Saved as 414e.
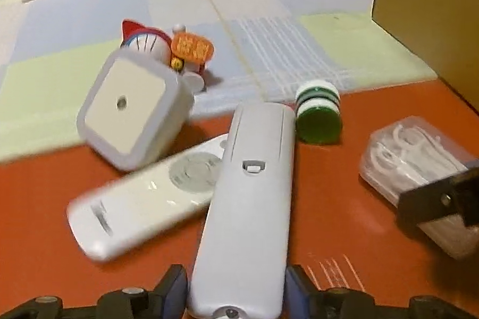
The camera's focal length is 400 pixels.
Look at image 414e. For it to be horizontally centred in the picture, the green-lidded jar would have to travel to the left.
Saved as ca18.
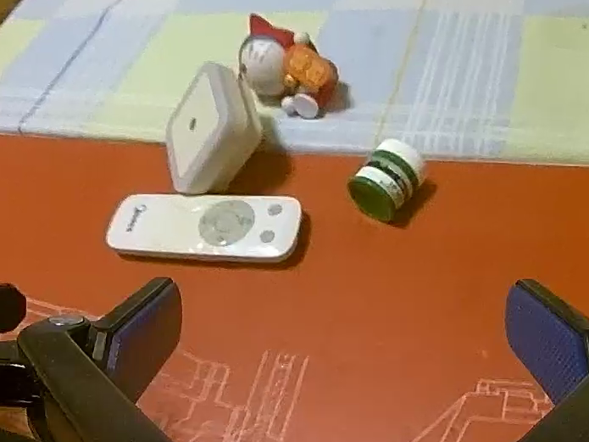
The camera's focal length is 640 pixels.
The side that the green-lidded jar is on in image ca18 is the right.
